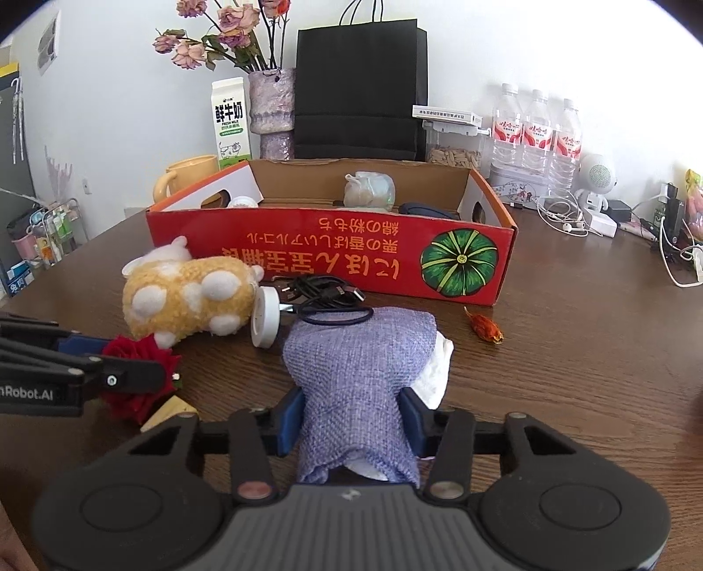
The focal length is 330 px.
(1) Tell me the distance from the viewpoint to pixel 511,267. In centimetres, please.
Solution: Approximately 31.2 centimetres
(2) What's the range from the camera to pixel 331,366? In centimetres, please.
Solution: Approximately 12.9 centimetres
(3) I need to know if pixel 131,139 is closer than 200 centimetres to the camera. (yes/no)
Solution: Yes
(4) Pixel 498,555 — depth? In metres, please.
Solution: Approximately 0.037 metres
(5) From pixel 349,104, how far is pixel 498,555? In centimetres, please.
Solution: Approximately 65.4 centimetres
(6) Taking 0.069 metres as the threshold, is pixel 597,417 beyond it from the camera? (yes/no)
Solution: Yes
